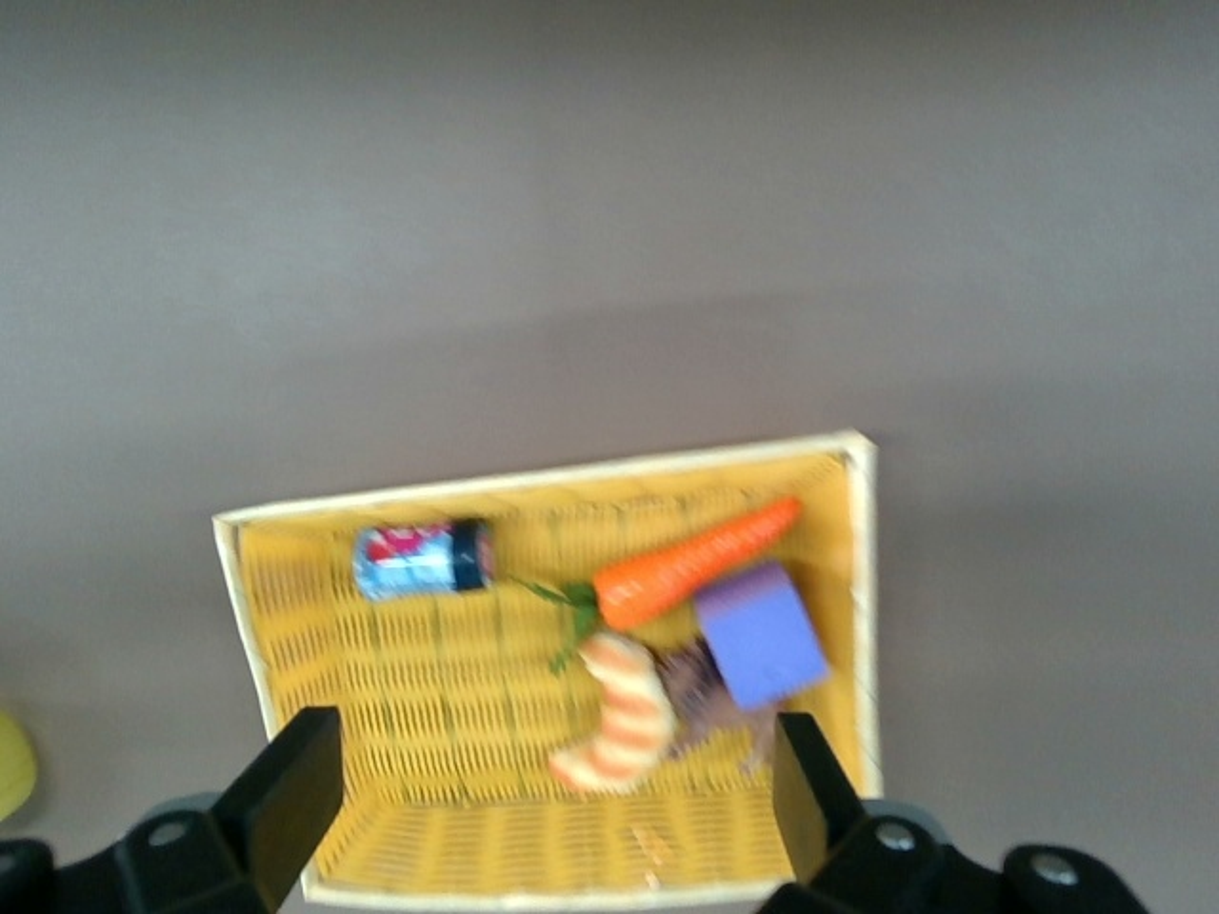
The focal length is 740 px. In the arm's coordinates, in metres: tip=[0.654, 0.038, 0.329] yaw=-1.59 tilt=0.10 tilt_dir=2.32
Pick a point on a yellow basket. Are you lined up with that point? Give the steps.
Yellow basket: pixel (440, 764)
Spot straight below the gripper: (624, 478)
Gap right in the image ≈ -0.139 m
Gap up in the image ≈ -0.229 m
Image right, in the arm's axes = (cos(yaw), sin(yaw)) = (cos(-1.59), sin(-1.59)) = (-0.019, -1.000)
Image up, in the arm's axes = (-sin(yaw), cos(yaw)) = (1.000, -0.019)
Move = gap right × image right + gap up × image up = -0.139 × (-0.019, -1.000) + (-0.229) × (1.000, -0.019) = (-0.226, 0.143) m
Goal = tip + move = (0.654, 0.038) + (-0.226, 0.143) = (0.428, 0.181) m
Length of the move = √((-0.226)² + 0.143²) = 0.267 m
Lined up (within 0.02 m)? 0.267 ≥ 0.02, so no
